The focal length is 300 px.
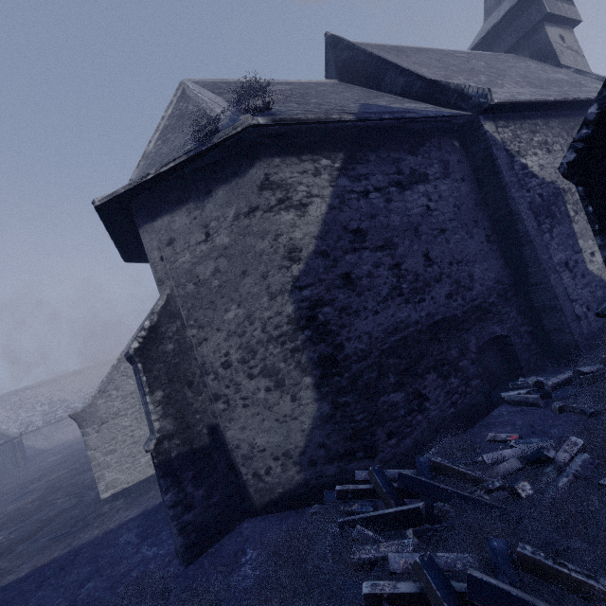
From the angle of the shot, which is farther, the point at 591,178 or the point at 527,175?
the point at 527,175

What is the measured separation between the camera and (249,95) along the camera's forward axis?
540cm

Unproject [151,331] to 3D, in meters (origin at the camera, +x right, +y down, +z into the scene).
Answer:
(-3.09, 0.59, 6.20)

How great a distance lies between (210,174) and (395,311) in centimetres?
478

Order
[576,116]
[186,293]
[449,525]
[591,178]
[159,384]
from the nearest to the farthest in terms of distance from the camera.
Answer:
[591,178]
[449,525]
[159,384]
[186,293]
[576,116]

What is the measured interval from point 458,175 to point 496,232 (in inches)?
74.0

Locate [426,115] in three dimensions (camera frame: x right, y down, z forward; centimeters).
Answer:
(296, -450, 725)

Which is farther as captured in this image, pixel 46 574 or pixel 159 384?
pixel 46 574

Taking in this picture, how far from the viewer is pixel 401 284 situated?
6.59m

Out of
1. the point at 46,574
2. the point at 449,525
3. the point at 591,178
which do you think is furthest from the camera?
the point at 46,574

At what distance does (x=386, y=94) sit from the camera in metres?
9.95

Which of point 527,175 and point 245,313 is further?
point 527,175

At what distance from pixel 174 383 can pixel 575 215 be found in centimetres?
1140

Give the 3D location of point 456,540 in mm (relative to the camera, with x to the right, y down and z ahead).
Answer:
(1793, 2764, 3531)

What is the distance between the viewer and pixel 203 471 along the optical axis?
6062mm

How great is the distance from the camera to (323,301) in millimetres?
5789

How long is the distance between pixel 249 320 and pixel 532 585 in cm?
514

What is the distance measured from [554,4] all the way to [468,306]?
65.2 ft

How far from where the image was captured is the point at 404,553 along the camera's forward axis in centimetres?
347

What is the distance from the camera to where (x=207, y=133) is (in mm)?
5637

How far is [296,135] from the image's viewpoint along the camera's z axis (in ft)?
20.9

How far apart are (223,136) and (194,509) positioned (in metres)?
6.99

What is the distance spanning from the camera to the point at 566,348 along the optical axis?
7.68m
